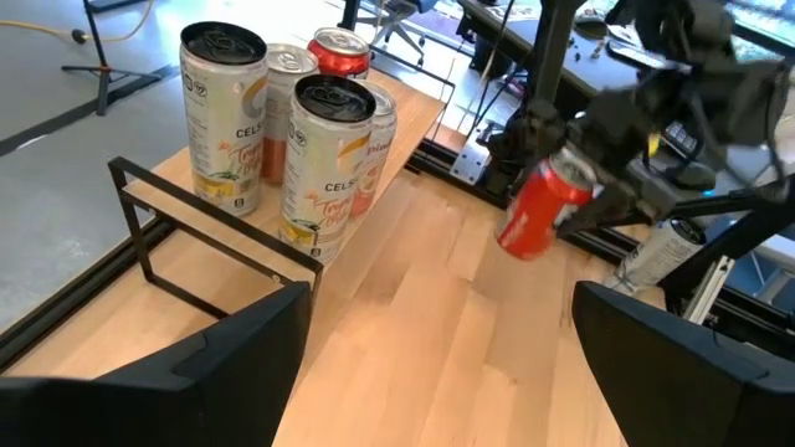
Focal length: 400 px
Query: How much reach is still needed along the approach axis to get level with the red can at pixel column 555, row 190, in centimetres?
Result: 30.6 cm
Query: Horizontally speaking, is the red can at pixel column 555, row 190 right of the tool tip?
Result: Yes
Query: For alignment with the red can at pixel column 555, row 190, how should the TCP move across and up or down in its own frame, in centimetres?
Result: Right by 14.8 cm / down by 5.0 cm
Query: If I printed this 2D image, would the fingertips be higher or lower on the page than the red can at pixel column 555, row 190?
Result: Lower
